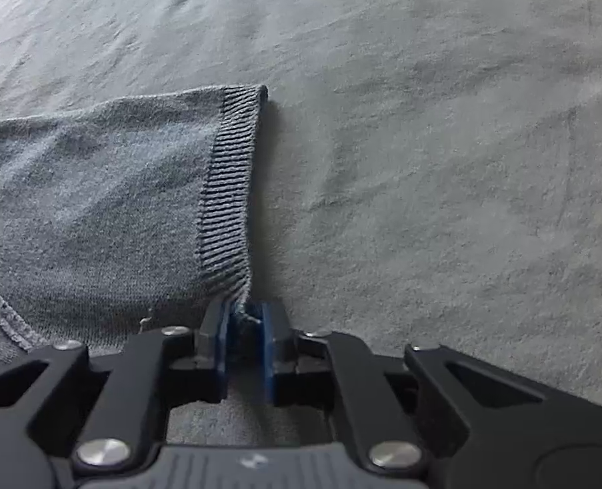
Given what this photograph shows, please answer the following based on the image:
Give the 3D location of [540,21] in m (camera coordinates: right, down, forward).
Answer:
(0.137, -0.119, 0.234)

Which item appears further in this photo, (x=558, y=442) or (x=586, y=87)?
(x=586, y=87)

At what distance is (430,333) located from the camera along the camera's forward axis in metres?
0.152

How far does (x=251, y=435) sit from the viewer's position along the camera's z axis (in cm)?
14.2

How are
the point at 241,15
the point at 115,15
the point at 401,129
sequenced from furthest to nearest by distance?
the point at 115,15 > the point at 241,15 > the point at 401,129

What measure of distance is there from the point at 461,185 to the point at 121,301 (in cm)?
13.5

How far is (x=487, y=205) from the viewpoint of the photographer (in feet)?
0.576

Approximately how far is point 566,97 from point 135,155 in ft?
0.671

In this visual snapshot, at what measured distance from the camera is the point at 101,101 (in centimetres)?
26.8

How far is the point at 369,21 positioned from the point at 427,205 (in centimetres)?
13.7

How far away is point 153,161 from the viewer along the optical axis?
21.4 cm

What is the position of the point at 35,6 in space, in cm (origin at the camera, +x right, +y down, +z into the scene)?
(-26.4, -23.5, 40.4)

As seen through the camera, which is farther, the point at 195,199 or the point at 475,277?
the point at 195,199

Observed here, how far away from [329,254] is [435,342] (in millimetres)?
50

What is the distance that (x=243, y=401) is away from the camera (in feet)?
0.476

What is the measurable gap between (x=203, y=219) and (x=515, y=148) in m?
0.130

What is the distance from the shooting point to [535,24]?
23.2cm

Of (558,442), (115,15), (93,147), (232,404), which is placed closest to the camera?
(558,442)

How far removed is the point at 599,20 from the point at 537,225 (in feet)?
0.521

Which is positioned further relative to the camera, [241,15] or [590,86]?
[241,15]

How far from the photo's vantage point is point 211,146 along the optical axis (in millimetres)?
214

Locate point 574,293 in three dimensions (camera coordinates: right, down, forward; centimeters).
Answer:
(9.2, 1.8, 14.8)

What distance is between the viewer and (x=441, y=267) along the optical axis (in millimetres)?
165
